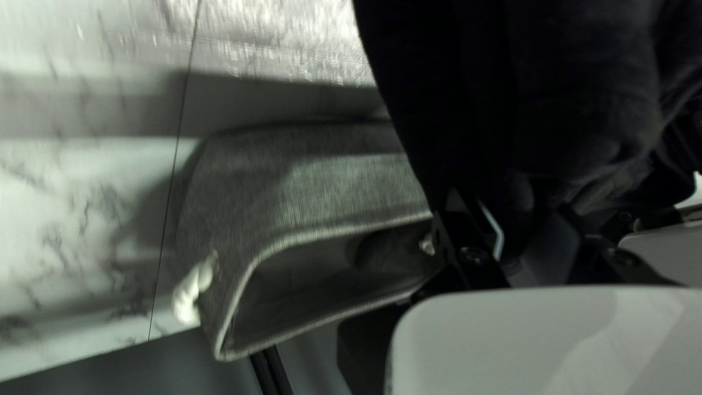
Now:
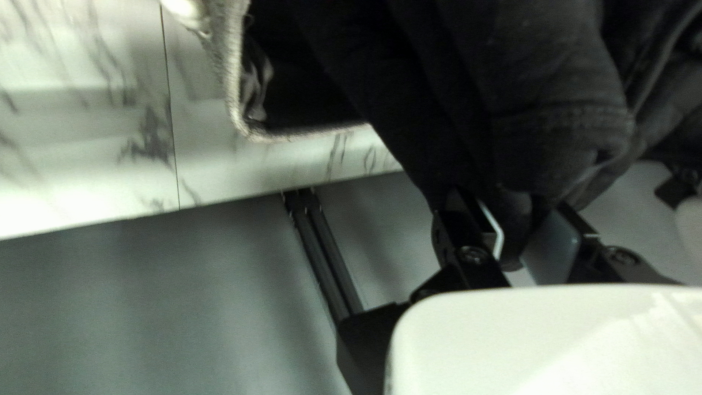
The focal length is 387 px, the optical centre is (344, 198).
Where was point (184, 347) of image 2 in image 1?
out of view
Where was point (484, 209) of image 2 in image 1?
on the gripper
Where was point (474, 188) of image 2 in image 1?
on the gripper
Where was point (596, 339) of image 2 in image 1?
on the gripper
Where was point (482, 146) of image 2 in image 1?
moved
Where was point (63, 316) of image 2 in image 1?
out of view
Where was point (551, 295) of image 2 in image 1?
on the gripper
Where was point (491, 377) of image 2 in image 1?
on the gripper
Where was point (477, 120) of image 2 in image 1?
moved
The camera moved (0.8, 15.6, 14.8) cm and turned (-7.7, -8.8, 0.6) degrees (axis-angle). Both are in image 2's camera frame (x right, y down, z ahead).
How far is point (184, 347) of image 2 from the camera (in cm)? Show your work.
In image 1: out of view, so can't triangulate
Depth: about 42.9 cm
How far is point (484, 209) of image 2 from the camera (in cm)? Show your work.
In image 1: it moves with the camera, so can't triangulate
Depth: about 13.1 cm
